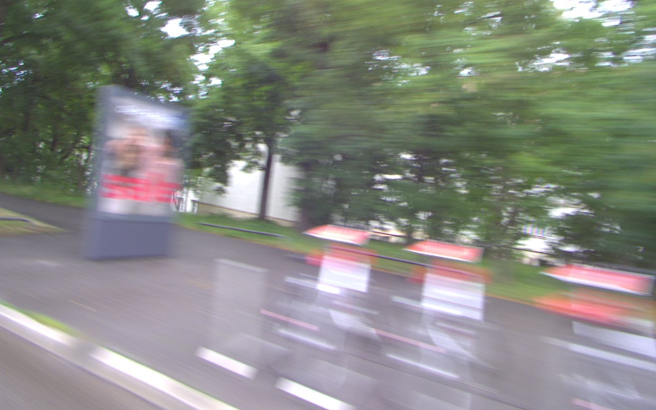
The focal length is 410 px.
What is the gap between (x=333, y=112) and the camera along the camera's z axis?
6962mm

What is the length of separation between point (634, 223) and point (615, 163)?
158cm

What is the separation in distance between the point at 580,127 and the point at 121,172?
7.13 m

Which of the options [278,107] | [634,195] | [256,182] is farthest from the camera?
[256,182]

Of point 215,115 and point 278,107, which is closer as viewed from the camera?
point 278,107

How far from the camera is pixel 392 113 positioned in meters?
5.78

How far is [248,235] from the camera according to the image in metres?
10.8

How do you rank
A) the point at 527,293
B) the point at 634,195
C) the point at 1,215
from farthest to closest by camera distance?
1. the point at 1,215
2. the point at 527,293
3. the point at 634,195

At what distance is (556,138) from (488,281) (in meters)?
2.98

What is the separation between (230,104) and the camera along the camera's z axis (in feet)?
53.5

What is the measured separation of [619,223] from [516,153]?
2.01 m

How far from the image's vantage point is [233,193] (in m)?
30.1

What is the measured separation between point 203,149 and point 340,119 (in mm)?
12769

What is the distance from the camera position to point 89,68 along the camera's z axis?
10489 mm

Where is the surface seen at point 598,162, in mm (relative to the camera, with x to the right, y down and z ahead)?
(5560, -844, 8531)

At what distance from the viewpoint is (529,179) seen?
10671 millimetres

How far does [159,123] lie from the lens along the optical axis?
6.78m

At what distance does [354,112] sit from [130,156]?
3.66 meters

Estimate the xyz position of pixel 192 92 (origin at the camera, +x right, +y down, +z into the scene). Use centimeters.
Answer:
(-475, -379, 1455)

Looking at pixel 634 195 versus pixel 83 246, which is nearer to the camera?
pixel 634 195

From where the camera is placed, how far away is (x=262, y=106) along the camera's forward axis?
49.9ft

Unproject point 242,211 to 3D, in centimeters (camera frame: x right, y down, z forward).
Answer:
(-607, 47, 2938)

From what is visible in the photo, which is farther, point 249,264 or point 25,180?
point 25,180
